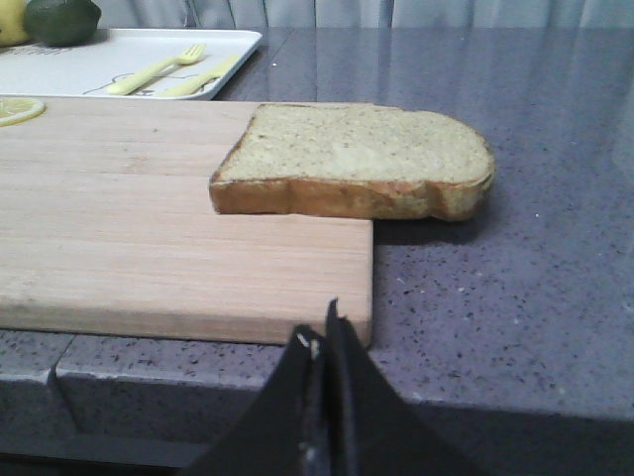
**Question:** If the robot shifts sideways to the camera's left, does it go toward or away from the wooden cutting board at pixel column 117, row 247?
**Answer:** toward

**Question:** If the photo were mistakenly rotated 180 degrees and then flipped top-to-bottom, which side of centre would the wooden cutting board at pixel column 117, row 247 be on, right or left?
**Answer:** right

